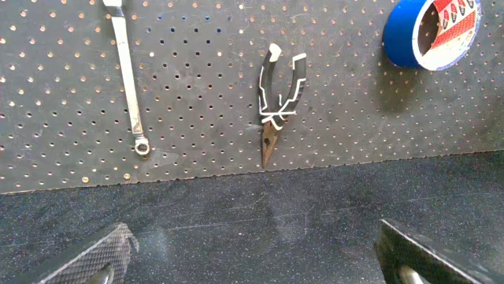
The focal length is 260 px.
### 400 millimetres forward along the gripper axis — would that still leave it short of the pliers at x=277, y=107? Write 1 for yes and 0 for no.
0

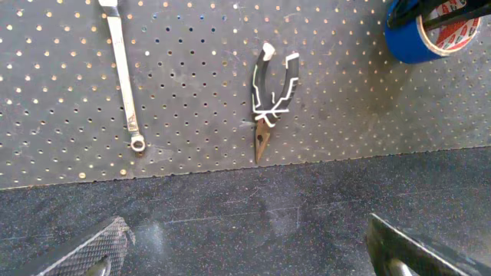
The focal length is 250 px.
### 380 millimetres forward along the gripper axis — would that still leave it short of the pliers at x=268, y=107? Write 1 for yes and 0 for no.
0

